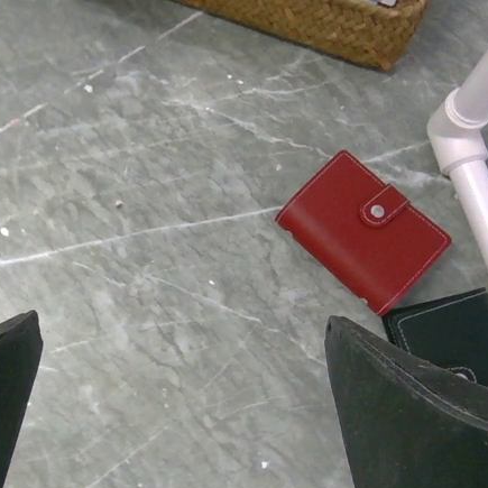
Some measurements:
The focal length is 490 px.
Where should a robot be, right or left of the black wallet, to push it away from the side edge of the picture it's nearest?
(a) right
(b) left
a
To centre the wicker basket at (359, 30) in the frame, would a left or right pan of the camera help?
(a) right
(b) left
a
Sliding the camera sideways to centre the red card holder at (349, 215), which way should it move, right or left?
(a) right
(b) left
a
